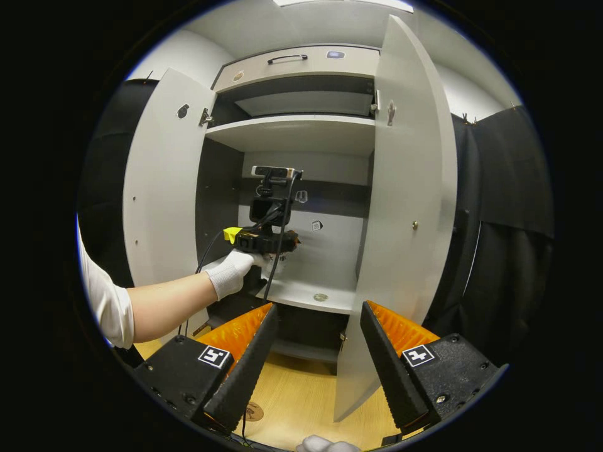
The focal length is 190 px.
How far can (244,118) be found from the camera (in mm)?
597

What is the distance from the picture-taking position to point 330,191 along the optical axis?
0.64 metres

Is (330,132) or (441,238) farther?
(330,132)

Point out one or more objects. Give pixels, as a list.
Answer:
- small round coaster (253,411)
- handle (287,58)
- white shelf (301,292)

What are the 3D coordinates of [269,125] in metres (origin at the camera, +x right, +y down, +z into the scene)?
(-0.078, -0.269, 0.379)

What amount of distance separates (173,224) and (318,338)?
1.952 feet

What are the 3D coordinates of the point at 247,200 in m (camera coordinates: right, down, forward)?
(-0.205, -0.112, 0.701)

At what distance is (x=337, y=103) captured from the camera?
482 mm

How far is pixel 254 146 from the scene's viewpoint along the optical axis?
0.58 metres

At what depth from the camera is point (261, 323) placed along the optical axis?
113mm

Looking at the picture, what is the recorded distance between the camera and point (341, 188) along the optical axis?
24.62 inches

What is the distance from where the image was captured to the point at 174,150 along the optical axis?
352mm

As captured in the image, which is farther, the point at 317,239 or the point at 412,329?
the point at 317,239

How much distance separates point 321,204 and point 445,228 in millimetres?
554

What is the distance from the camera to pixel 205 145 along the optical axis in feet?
1.51

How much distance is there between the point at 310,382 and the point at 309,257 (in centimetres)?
51.9

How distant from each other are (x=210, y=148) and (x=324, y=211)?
1.501 feet

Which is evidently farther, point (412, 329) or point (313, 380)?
point (313, 380)
